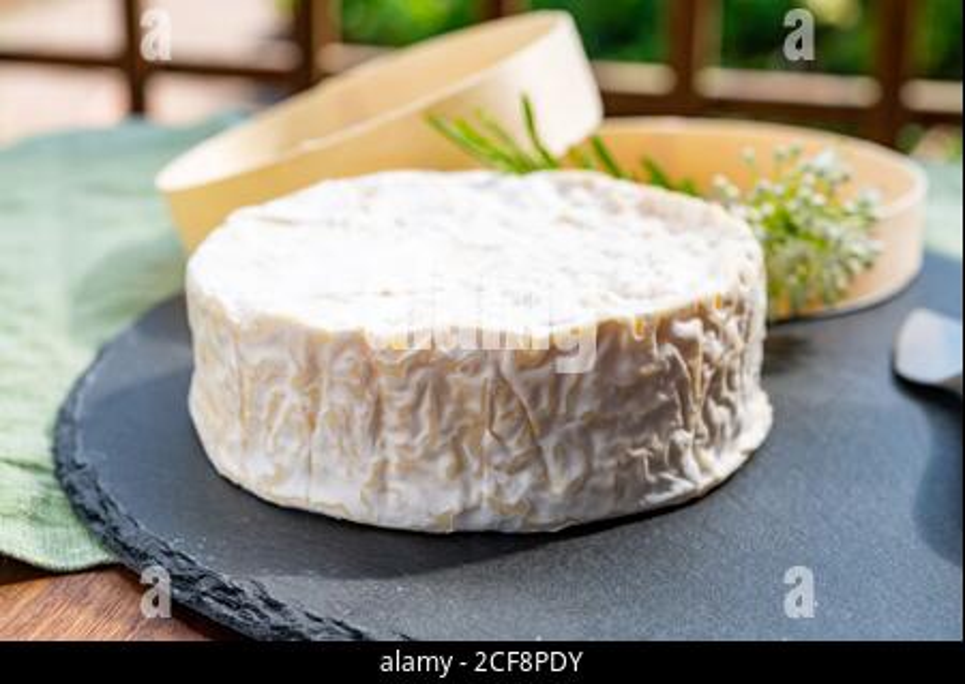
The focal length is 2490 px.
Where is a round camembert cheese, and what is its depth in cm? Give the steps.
Location: (479, 348)
Opposite edges: (196, 352), (762, 344)
Size in pixels = sqrt((762 - 196)^2 + (352 - 344)^2) = 566 px
True size ≈ 10.8 cm
Distance from the camera = focal length * true size / size in pixels = 2490 * 10.8 / 566 = 47.5 cm
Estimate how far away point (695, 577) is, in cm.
45.1
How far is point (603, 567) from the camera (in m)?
0.454
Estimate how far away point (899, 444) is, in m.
0.504
